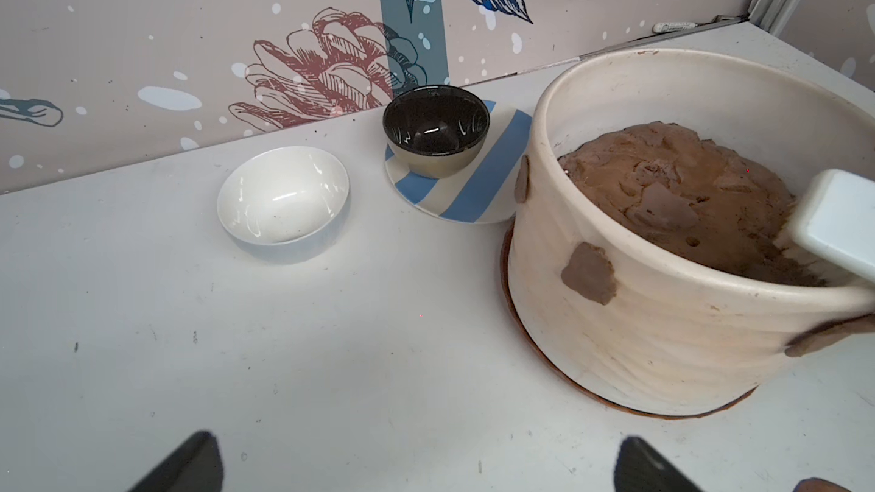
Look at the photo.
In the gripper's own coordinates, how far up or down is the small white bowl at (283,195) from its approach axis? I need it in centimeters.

Down: 8 cm

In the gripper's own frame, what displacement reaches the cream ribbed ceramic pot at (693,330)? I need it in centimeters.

Right: 13 cm; down: 5 cm; forward: 9 cm

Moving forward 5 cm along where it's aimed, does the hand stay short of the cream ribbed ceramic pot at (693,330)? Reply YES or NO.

YES

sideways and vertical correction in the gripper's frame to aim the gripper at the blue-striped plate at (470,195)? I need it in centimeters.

Right: 5 cm; down: 9 cm

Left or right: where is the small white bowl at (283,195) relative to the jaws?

Left

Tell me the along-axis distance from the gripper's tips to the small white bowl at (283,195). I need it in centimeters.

Approximately 32 cm

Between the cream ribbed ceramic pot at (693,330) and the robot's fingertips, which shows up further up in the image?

The cream ribbed ceramic pot at (693,330)

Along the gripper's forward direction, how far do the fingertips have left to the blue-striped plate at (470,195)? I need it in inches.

Approximately 14 in

